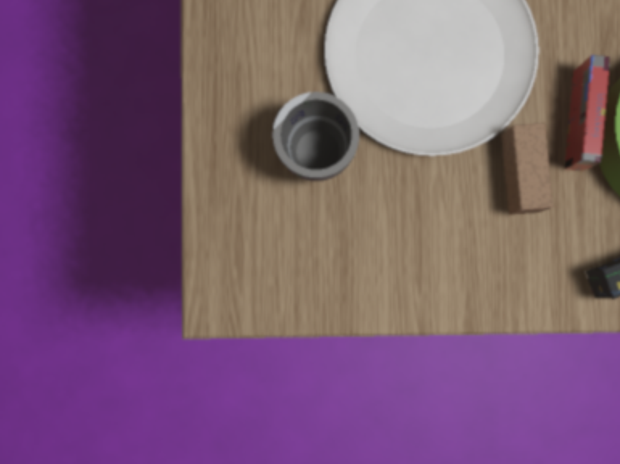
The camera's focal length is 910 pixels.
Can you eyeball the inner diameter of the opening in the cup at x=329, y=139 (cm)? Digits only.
4.4
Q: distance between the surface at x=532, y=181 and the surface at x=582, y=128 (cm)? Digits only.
4.9
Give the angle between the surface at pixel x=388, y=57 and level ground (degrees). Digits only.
0
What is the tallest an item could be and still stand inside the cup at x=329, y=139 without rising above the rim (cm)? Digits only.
6.8
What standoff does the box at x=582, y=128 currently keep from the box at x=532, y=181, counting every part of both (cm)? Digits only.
2.0
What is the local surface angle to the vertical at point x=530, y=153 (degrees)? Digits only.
90
